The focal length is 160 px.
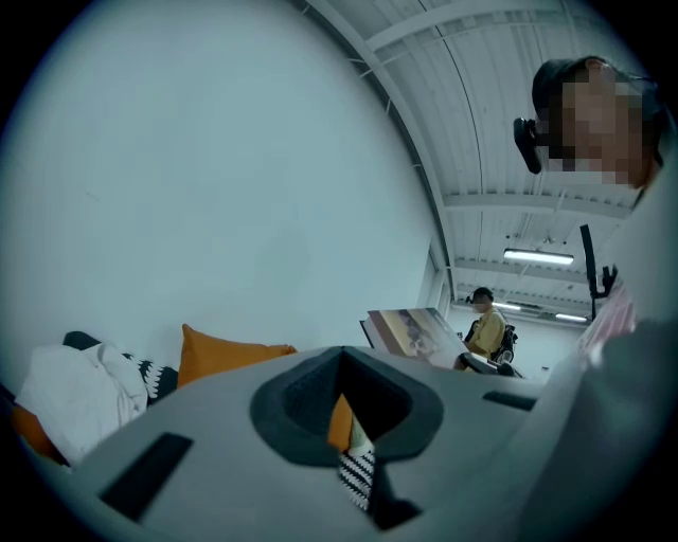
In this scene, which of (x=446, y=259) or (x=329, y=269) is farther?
(x=446, y=259)

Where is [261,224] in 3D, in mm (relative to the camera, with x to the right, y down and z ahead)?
(-258, -148, 481)

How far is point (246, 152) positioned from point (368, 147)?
76.3cm

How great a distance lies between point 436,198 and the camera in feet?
5.18

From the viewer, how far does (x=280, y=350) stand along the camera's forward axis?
50.5cm

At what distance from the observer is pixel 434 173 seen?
4.324 ft

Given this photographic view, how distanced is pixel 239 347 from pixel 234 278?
210mm

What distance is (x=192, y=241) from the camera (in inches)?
13.27

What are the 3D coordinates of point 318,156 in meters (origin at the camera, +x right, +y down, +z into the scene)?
(-0.094, -0.501, 0.607)

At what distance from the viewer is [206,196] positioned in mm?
346

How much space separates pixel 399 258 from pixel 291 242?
952 mm

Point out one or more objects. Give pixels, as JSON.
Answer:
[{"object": "orange cushion", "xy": [339, 422]}, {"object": "person", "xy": [487, 327]}, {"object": "striped cover", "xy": [359, 475]}]

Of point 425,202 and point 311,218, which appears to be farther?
point 425,202

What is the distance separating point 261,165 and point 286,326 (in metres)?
0.59

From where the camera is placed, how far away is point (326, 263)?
0.70 m

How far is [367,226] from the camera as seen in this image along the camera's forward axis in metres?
0.89

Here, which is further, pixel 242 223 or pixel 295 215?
pixel 295 215

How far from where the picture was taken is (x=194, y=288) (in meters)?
0.35
